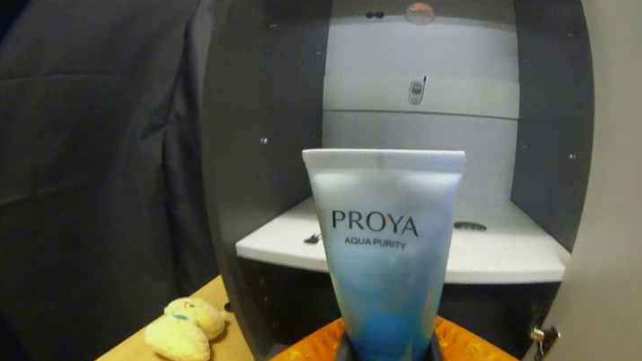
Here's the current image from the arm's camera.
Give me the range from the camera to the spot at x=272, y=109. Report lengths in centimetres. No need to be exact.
~35cm
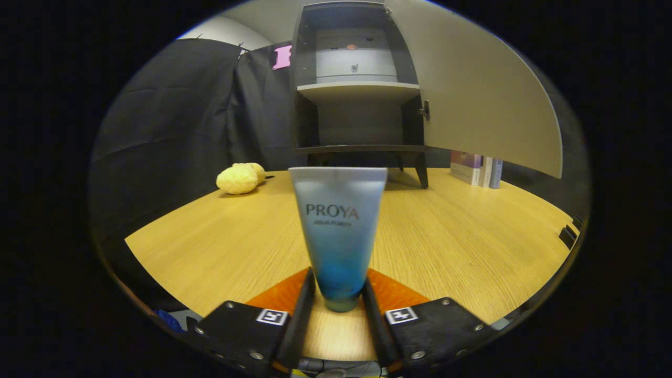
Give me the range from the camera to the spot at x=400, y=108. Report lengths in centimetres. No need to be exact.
~55cm
